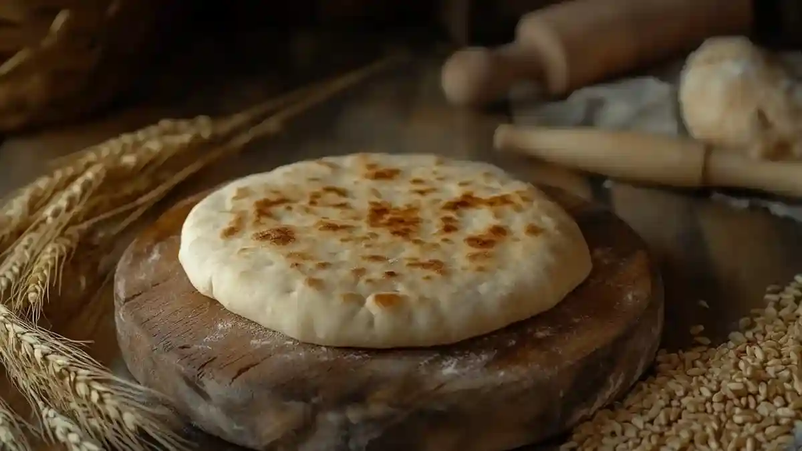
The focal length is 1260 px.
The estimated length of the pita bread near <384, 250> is 6.9 in.
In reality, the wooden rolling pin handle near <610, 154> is 0.9 in wide.
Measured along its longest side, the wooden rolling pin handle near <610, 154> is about 4.7 in.
